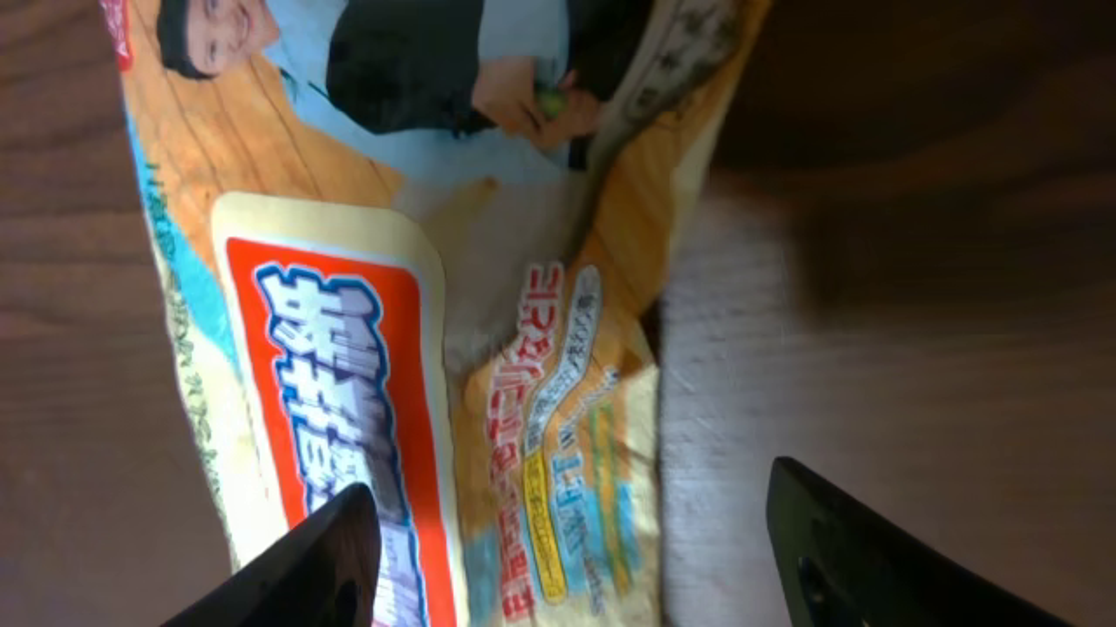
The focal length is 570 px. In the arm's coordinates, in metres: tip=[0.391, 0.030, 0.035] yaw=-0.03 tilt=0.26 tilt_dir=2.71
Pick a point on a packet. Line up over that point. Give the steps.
Packet: pixel (412, 260)
Where the gripper would land: (575, 458)
Gap right in the picture: about -0.018 m
Gap up in the picture: about 0.044 m
Picture right, in the arm's axes = (cos(yaw), sin(yaw)) = (cos(-0.03), sin(-0.03)) = (1.000, -0.030)
Picture up, in the arm's axes = (-sin(yaw), cos(yaw)) = (0.030, 1.000)
Move = gap right * picture right + gap up * picture up = -0.018 * (1.000, -0.030) + 0.044 * (0.030, 1.000) = (-0.017, 0.045) m
New position = tip + move = (0.391, 0.030) + (-0.017, 0.045) = (0.374, 0.075) m
Length of the move = sqrt((-0.017)^2 + 0.045^2) = 0.048 m
Already lined up (within 0.02 m)? 0.048 >= 0.02, so no
